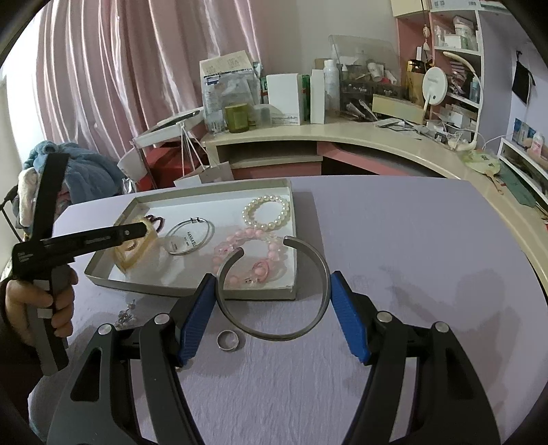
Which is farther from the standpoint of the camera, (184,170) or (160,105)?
(160,105)

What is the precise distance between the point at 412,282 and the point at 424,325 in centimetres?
5.2

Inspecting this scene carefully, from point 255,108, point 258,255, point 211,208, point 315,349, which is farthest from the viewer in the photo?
point 255,108

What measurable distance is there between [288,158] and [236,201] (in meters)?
0.41

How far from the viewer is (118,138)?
2.904ft

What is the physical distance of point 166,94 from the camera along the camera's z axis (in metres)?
0.81

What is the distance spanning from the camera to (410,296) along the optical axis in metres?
0.18

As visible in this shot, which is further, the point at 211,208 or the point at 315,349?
the point at 211,208

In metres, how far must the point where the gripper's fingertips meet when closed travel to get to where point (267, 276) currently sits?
0.08

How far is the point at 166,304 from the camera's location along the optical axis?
0.20 m

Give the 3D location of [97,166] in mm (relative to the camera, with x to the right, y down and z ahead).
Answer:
(-992, -314, 850)

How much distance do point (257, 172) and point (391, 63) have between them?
0.86 m

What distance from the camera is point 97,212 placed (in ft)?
1.27

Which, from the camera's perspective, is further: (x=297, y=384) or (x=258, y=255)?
(x=258, y=255)

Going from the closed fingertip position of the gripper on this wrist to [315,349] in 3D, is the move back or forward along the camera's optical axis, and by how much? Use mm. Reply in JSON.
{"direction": "forward", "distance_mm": 27}

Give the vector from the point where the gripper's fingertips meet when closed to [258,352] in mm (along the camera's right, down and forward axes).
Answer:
(-14, 77, 31)

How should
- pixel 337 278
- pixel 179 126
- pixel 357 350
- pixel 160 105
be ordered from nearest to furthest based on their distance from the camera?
pixel 357 350 < pixel 337 278 < pixel 179 126 < pixel 160 105

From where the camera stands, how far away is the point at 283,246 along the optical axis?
0.25 metres

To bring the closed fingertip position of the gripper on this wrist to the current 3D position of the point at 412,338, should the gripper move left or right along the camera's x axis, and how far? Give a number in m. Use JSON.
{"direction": "right", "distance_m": 0.054}

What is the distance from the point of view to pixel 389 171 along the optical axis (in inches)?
20.66

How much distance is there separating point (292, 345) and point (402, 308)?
0.11 metres

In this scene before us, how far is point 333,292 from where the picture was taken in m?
0.10

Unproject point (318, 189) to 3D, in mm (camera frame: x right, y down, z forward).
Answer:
(73, -53, 336)

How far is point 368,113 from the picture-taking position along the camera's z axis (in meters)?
0.67

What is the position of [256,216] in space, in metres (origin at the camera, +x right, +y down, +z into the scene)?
(-0.024, -0.008, 0.295)

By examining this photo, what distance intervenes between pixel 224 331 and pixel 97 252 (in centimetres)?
24.1

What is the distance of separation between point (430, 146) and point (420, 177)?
295 mm
